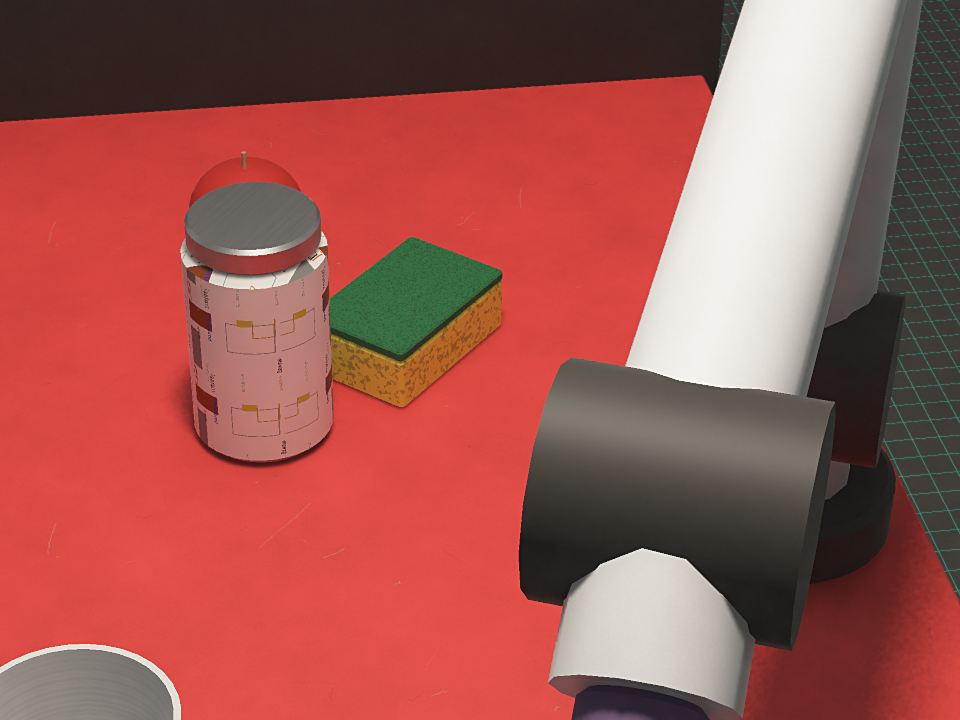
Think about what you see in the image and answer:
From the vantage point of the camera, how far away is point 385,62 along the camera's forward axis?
1.494 m

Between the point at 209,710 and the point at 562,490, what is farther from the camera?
the point at 209,710

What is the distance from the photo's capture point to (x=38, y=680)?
3.060 ft

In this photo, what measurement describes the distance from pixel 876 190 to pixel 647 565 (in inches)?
14.52

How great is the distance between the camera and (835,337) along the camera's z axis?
105.4 centimetres

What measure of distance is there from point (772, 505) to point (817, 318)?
0.112 metres

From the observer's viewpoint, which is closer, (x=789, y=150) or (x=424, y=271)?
(x=789, y=150)

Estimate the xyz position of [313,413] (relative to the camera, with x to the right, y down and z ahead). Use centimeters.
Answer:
(-8.8, 2.8, 117.6)

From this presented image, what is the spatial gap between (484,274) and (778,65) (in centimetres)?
41.7

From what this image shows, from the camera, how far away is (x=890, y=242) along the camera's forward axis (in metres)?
2.890

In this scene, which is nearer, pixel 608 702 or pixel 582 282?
pixel 608 702

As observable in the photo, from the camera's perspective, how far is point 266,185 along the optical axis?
115.6 centimetres

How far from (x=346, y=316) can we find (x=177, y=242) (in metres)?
0.177

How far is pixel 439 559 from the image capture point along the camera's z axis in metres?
1.124

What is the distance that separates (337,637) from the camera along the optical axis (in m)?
1.077

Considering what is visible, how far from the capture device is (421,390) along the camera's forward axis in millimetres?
1234

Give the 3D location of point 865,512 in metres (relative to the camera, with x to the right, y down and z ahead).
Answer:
(0.190, 0.075, 1.103)
